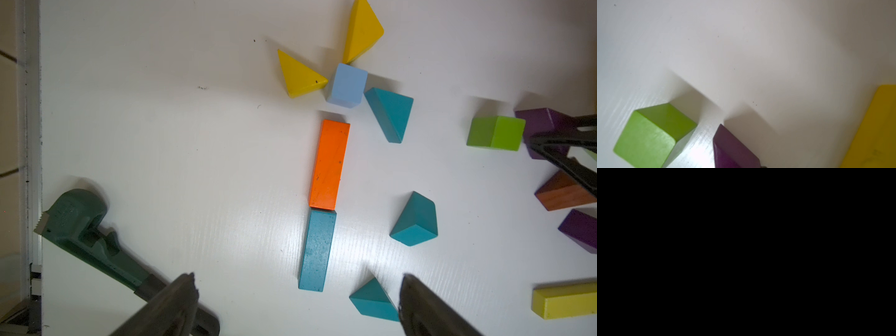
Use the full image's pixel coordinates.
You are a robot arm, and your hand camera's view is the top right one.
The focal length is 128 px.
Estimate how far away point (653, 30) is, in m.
0.094
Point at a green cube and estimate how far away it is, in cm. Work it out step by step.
Position in the image: (651, 141)
Edges: (629, 118), (671, 150)
Size in pixels = √((671 - 629)² + (150 - 118)²) = 53 px
True size ≈ 3.0 cm
Depth = focal length × true size / size in pixels = 128 × 3.0 / 53 = 7.2 cm
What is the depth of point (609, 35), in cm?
9.6
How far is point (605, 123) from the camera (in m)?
0.104
